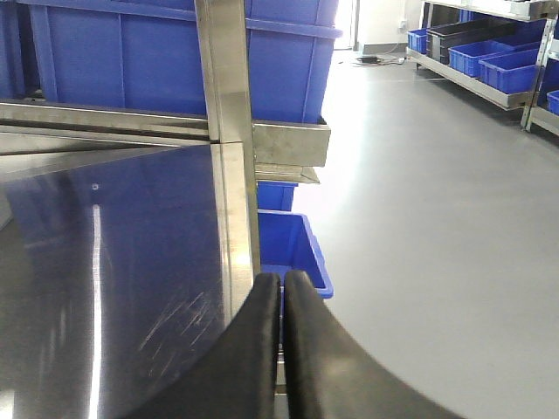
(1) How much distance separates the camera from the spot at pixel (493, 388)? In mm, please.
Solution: 1172 mm
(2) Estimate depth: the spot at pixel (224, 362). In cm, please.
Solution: 7.4 cm
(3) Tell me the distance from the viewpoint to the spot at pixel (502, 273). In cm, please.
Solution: 159.0 cm
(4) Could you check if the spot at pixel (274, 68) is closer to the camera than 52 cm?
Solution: No
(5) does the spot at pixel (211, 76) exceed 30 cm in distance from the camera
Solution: Yes
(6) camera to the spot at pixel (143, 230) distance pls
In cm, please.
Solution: 43.2 cm
